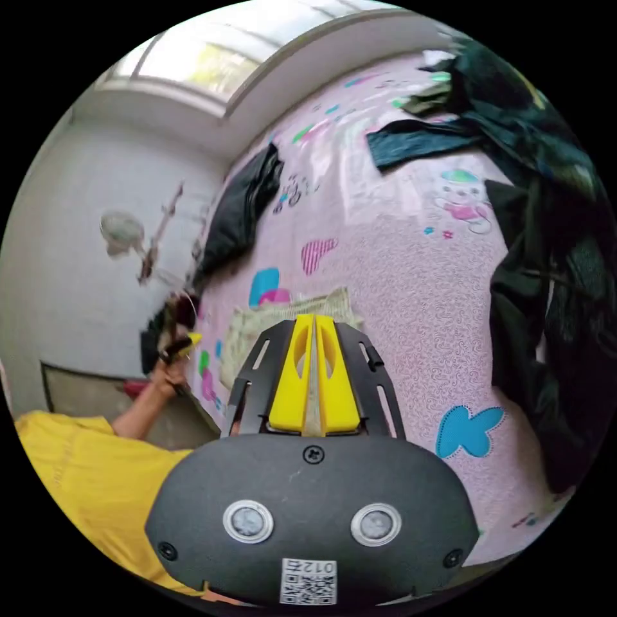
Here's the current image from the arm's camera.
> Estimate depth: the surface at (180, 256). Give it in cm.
It's roughly 138.6 cm from the lens.
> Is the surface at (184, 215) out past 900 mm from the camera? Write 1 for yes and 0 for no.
1
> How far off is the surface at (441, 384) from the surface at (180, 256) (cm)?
The distance is about 189.3 cm.
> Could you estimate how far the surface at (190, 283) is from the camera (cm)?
96.6 cm or so.
